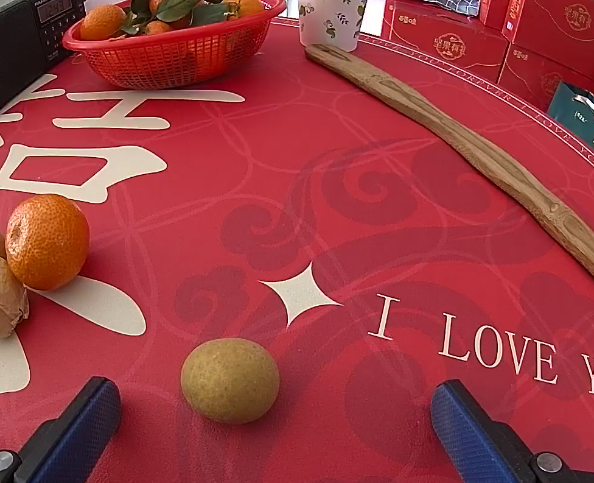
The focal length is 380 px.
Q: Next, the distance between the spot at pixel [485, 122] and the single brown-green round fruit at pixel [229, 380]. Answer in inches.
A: 9.7 inches.
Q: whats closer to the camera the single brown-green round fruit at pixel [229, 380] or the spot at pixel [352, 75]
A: The single brown-green round fruit at pixel [229, 380].
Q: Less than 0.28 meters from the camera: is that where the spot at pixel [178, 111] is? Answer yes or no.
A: Yes.
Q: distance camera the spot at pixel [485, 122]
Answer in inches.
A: 9.4 inches.
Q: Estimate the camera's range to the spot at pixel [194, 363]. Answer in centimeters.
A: 9.6 centimeters.
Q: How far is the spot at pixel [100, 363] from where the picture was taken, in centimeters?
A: 11.2 centimeters.
